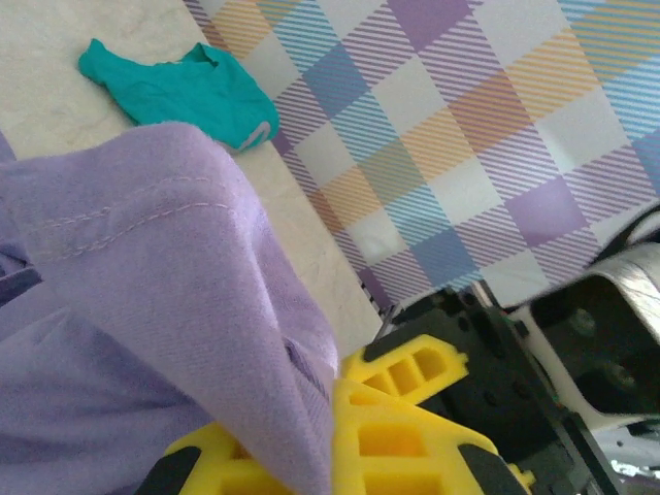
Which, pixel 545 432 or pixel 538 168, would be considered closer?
pixel 545 432

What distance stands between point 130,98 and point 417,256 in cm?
50.6

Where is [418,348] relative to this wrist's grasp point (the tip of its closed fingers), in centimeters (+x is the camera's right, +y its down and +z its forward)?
(3.3, 0.0, 5.1)

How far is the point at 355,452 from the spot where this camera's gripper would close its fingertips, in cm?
3.2

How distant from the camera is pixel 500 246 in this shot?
2.165 ft

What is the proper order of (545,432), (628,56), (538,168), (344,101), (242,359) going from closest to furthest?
1. (242,359)
2. (545,432)
3. (628,56)
4. (538,168)
5. (344,101)

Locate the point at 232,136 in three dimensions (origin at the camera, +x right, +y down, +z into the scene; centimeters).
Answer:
(-12.1, -14.8, 53.4)

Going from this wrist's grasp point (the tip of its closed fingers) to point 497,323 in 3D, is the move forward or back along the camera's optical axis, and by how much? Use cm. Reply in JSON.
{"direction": "forward", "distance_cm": 6.5}

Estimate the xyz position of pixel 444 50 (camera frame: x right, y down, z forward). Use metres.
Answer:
(0.175, -0.288, 0.583)

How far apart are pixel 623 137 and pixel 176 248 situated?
65.2 centimetres

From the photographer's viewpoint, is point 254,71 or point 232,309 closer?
point 232,309

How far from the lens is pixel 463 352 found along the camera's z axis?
5.87 inches

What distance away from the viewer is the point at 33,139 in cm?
36.8

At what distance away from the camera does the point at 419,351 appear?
0.144 m

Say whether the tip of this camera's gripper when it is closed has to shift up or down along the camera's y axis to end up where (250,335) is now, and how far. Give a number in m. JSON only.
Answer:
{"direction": "up", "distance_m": 0.022}

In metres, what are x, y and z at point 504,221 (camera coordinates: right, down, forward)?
(0.287, -0.044, 0.642)

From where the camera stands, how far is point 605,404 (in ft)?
0.431

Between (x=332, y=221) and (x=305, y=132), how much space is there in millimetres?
168

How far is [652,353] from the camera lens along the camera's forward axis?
106mm

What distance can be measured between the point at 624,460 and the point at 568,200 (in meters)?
0.349

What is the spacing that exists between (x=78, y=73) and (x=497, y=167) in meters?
0.565

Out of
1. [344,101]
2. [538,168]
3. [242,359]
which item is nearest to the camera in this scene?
[242,359]

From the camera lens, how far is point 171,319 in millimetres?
63

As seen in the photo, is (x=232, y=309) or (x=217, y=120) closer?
(x=232, y=309)

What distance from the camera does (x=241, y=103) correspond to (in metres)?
0.570

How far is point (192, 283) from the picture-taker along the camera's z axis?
0.210ft

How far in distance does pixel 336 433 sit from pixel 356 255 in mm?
709
